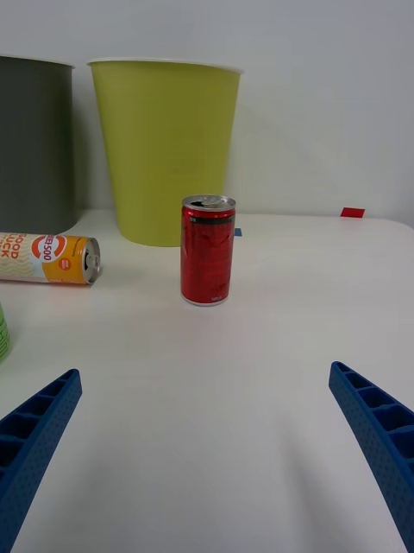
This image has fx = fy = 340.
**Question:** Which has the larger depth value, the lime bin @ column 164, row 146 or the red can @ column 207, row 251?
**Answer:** lime bin

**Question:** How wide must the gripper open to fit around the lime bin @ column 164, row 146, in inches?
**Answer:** 6.8

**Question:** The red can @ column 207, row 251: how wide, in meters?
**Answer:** 0.051

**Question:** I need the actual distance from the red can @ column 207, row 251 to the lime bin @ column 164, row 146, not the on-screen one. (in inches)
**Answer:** 7.1

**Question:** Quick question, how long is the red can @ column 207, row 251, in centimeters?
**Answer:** 11.2

